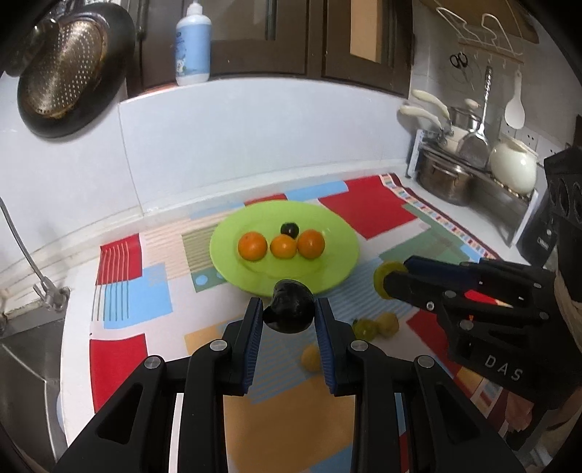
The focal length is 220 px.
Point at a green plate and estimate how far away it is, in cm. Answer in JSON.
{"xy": [322, 273], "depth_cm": 28.4}
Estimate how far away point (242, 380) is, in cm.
6.5
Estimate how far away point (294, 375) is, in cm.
19.3
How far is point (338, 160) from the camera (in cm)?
48.6
